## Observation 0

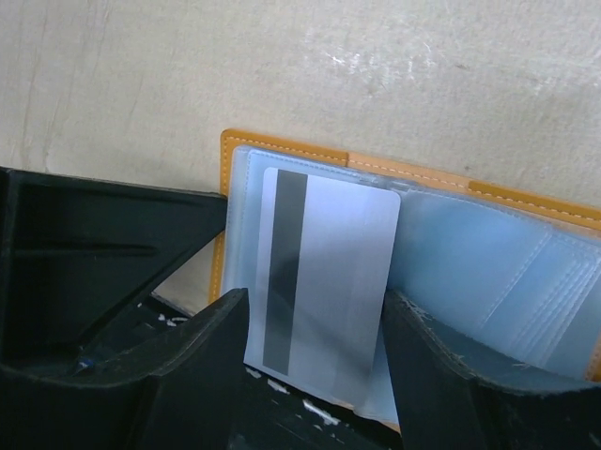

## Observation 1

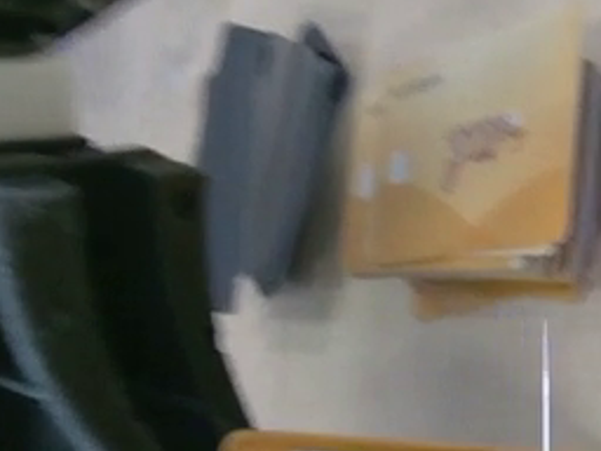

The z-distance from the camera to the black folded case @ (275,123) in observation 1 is 38 cm.
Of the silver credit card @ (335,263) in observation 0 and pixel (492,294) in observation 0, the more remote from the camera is the silver credit card @ (335,263) in observation 0.
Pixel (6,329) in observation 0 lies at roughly 12 cm from the camera.
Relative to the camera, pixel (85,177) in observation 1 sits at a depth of 23 cm.
